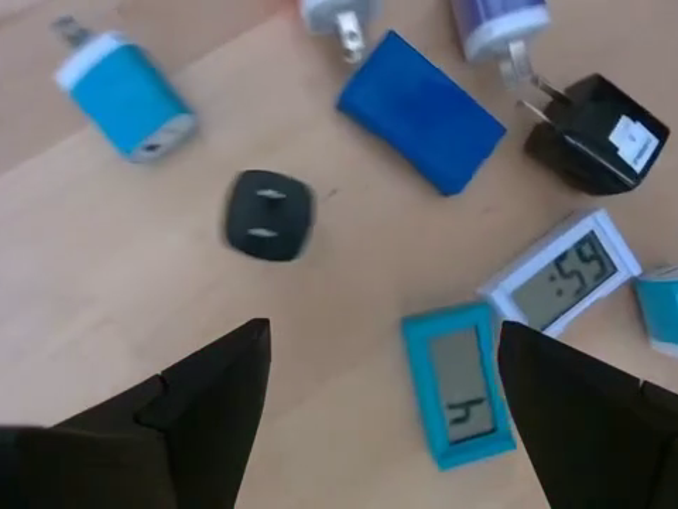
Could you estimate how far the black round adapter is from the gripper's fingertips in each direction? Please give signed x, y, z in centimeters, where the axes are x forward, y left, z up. 3.6, 3.4, 3.2
